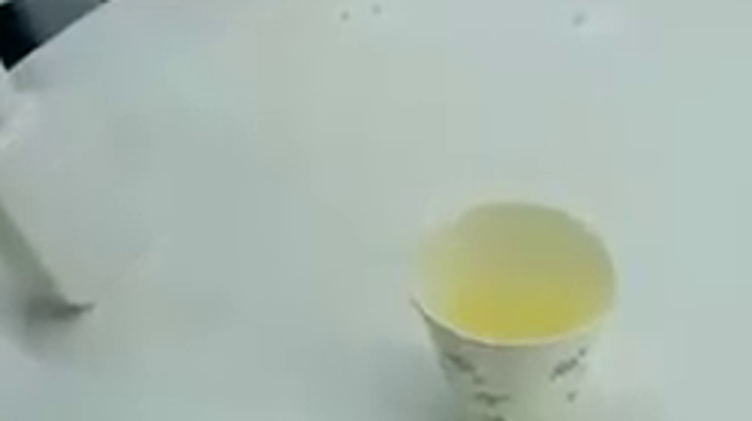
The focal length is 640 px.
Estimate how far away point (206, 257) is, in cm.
38.9
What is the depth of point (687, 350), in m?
0.26
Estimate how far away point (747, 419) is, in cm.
22.1
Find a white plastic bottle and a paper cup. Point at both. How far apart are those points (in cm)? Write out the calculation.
White plastic bottle: at (31, 190), depth: about 32.8 cm
Paper cup: at (512, 278), depth: about 24.5 cm
Gap across the image: about 24.8 cm
Depth gap = 32.8 - 24.5 = 8.3 cm
Straight-line distance = sqrt(gap across the image^2 + depth gap^2) = sqrt(24.8^2 + 8.3^2) = 26.2 cm
